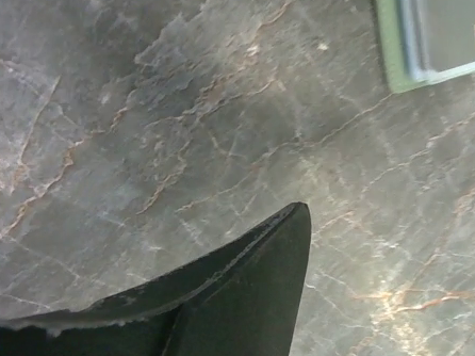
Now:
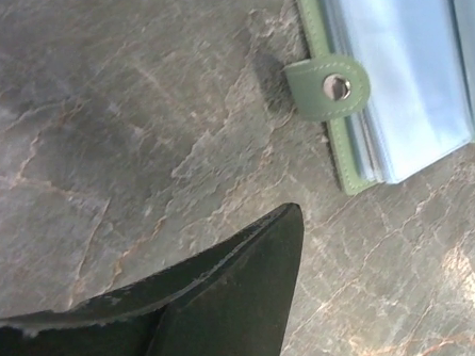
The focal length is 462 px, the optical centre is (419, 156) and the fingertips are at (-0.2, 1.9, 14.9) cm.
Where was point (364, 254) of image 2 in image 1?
[362, 185]
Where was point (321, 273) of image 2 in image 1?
[309, 199]
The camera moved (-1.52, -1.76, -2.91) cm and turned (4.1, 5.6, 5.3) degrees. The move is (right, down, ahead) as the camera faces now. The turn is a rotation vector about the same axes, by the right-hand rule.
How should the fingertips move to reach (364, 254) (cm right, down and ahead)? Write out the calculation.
In image 1: (362, 185)
Lens distortion: small
Without the rotation = (362, 185) rotated by (-4.1, -5.6, -5.3) degrees = (319, 227)
Disparity in x = 319 − 364 = -45 px
Pixels from centre = 319 − 419 = -100 px
Depth = (focal length × move right − pixels from centre × move ahead) ÷ disparity = (462 × (-1.52) − (-100) × (-2.91)) ÷ (-45) = (-702.24 − 291) ÷ (-45) = -993.24 ÷ (-45) = 22.1 cm
Right of the camera = (x − centre x) × depth ÷ focal length = (364 − 419) × 22.1 ÷ 462 = -2.6 cm
Down from the camera = (y − centre y) × depth ÷ focal length = (254 − 156) × 22.1 ÷ 462 = 4.7 cm
Offset = (right, down, depth) − fingertips = (-2.6, 4.7, 22.1) − (-0.2, 1.9, 14.9) = (-2.4, 2.8, 7.2) cm
Would closing now pinch that exact spot? no
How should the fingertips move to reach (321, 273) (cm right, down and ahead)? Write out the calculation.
In image 1: (309, 199)
Lens distortion: small
Without the rotation = (309, 199) rotated by (-4.1, -5.6, -5.3) degrees = (265, 247)
Disparity in x = 265 − 321 = -56 px
Pixels from centre = 265 − 419 = -154 px
Depth = (focal length × move right − pixels from centre × move ahead) ÷ disparity = (462 × (-1.52) − (-154) × (-2.91)) ÷ (-56) = (-702.24 − 448.14) ÷ (-56) = -1150.38 ÷ (-56) = 20.5 cm
Right of the camera = (x − centre x) × depth ÷ focal length = (321 − 419) × 20.5 ÷ 462 = -4.3 cm
Down from the camera = (y − centre y) × depth ÷ focal length = (273 − 156) × 20.5 ÷ 462 = 5.2 cm
Offset = (right, down, depth) − fingertips = (-4.3, 5.2, 20.5) − (-0.2, 1.9, 14.9) = (-4.1, 3.3, 5.6) cm
Would closing now pinch that exact spot? no
